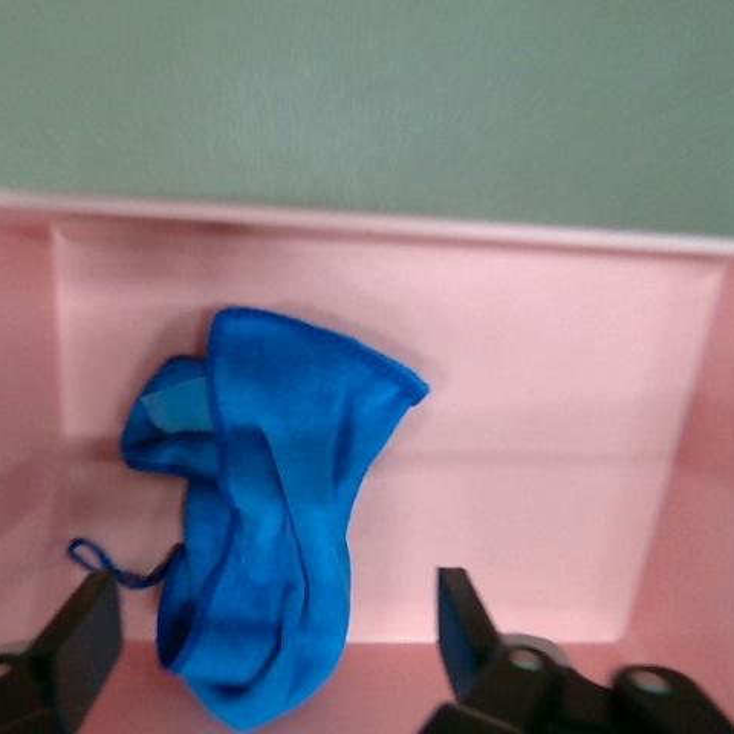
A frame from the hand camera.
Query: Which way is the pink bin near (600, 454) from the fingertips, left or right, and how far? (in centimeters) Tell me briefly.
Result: About 15.3 cm to the right.
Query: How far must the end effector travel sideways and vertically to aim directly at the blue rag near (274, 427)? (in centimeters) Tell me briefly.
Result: Shift it 0.6 cm to the left and 2.6 cm up.
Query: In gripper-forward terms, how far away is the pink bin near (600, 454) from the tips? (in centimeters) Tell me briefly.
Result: Around 12.8 cm to go.
